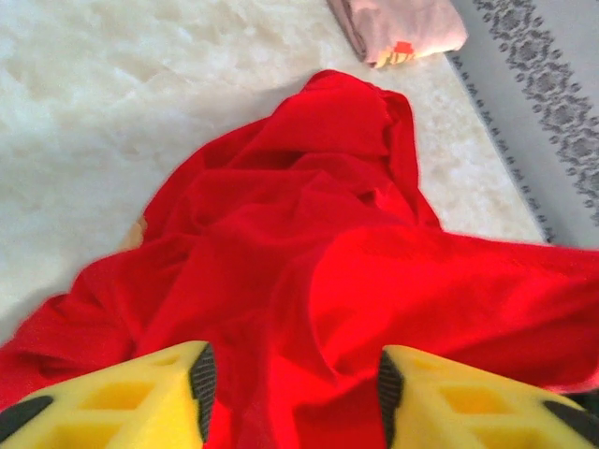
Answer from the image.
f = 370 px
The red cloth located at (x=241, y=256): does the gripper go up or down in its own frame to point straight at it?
It's down in the gripper's frame.
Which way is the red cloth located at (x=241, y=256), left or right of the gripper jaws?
It's left for the red cloth.
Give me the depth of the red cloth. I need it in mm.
It's 243 mm away.
